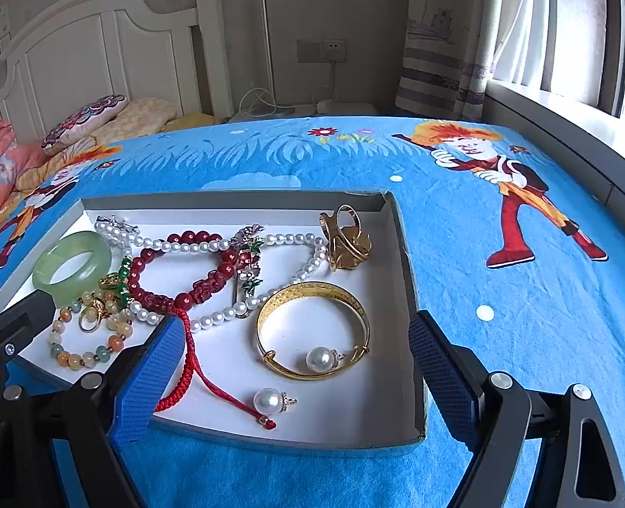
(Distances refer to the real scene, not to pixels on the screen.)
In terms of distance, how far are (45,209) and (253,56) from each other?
93.6 cm

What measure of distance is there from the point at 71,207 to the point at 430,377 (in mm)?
316

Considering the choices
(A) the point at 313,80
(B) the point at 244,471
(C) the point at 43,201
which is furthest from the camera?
(A) the point at 313,80

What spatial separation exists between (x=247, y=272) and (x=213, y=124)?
0.958 meters

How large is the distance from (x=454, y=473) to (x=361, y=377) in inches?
2.75

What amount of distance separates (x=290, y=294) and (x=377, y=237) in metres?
0.080

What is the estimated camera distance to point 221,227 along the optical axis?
0.242 metres

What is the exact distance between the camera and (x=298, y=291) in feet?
0.605

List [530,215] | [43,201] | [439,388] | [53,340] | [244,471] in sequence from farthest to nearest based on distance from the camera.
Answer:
[43,201] → [530,215] → [53,340] → [244,471] → [439,388]

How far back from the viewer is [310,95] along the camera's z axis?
1.050 metres

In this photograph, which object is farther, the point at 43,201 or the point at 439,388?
the point at 43,201

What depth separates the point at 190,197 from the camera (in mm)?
238

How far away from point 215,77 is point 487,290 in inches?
44.57

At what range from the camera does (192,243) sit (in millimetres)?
224

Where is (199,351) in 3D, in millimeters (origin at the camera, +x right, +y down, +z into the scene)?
(-62, 55, 160)

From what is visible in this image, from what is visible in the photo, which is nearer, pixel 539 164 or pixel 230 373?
pixel 230 373

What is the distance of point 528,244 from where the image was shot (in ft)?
0.709

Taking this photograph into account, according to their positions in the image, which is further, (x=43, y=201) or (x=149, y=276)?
(x=43, y=201)

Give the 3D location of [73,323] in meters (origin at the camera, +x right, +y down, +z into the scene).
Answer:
(-0.166, 0.052, 0.168)

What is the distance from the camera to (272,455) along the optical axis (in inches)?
4.73

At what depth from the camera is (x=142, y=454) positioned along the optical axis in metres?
0.114

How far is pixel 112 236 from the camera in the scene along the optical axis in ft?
0.721

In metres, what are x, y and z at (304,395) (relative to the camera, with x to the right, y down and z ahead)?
(-0.003, 0.069, 0.142)
